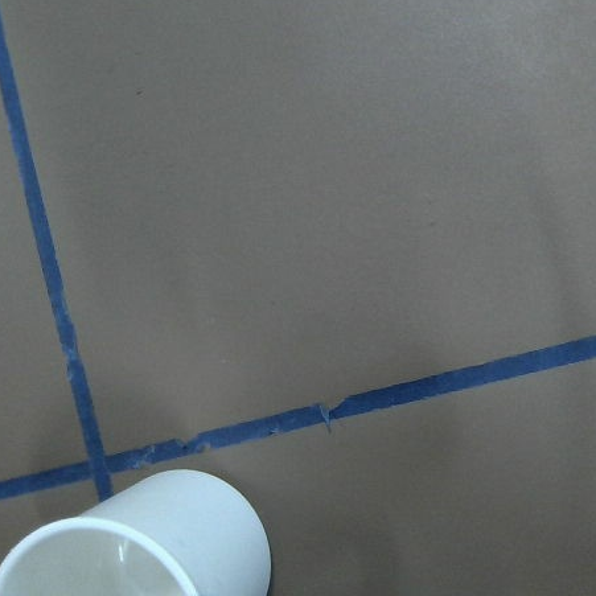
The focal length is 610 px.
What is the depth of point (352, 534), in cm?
29.7
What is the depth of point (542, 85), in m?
0.286
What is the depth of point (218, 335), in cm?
31.2
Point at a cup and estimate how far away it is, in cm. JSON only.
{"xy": [180, 533], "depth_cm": 24.2}
